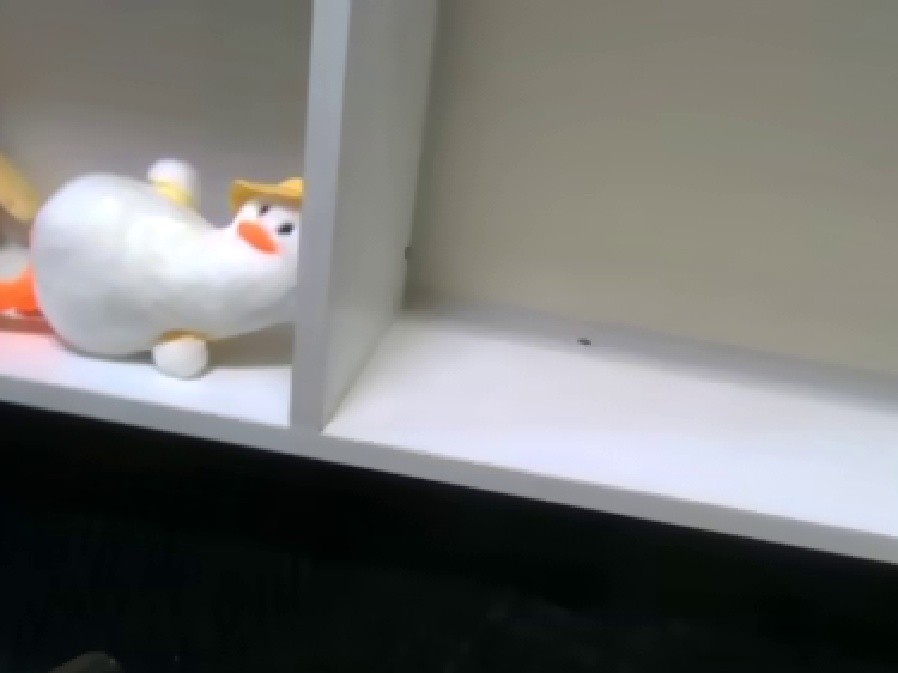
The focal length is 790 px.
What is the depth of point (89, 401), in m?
0.313
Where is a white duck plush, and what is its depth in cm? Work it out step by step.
Location: (154, 283)
Edges: (89, 353), (117, 175)
Span in the image = √((117 - 89)² + (353 - 175)²) = 180 px
Actual span ≈ 7.5 cm
Distance = focal length × actual span / span in the image = 790 × 7.5 / 180 = 32.9 cm
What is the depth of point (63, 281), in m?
0.317
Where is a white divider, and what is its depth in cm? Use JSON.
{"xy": [372, 34], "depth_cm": 28.1}
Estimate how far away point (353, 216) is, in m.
0.299
